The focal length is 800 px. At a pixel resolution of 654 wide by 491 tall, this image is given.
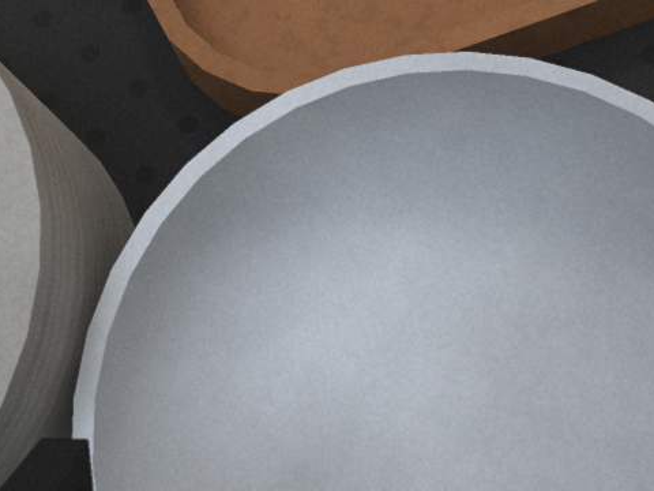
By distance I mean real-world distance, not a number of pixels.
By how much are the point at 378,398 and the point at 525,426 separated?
0.084 ft

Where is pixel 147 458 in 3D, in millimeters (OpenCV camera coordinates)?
(-28, 33, 124)

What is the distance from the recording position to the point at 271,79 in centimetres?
14.0

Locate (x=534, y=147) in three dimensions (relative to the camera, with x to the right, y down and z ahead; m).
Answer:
(0.035, -0.016, 0.133)

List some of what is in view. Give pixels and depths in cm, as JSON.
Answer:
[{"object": "bowl", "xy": [443, 298], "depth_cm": 14.2}]

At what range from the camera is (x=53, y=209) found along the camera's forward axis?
0.109 m

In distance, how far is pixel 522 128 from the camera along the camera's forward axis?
13.1 centimetres

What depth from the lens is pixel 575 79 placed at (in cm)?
12.0

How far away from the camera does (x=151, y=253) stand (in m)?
0.120

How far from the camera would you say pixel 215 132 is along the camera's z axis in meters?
0.157

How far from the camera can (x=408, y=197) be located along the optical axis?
5.56 inches

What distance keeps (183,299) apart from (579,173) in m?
0.069

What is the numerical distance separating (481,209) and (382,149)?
0.021 metres

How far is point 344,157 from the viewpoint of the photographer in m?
0.135

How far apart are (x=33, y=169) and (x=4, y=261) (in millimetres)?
12
